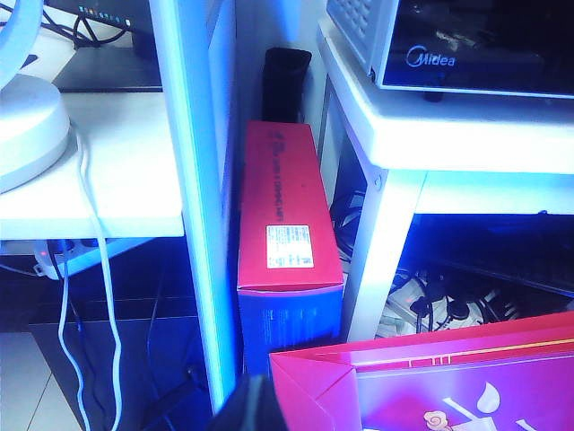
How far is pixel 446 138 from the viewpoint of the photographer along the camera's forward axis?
32.9 centimetres

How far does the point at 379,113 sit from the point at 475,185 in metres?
0.114

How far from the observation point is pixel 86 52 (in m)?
0.637

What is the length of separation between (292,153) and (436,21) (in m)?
0.351

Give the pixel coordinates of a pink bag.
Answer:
(447, 377)

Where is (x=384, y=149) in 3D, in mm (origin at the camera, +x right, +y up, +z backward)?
(72, 54, -329)

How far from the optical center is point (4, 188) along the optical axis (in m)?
0.349

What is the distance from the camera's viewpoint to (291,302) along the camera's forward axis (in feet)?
1.414

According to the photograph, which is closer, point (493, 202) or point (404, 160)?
point (404, 160)

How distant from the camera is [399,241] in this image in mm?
401

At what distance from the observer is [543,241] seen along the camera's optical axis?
0.732 metres

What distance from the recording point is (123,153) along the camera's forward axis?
0.420 metres

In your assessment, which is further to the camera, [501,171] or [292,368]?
[292,368]

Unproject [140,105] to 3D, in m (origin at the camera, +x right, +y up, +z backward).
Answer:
(-0.193, 0.139, -0.512)

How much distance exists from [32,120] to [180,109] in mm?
172

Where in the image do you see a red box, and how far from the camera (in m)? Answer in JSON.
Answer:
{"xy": [287, 206], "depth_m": 0.525}

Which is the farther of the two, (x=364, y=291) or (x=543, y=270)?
(x=543, y=270)

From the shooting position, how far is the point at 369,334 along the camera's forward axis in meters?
0.488

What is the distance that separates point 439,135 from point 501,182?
0.308 feet
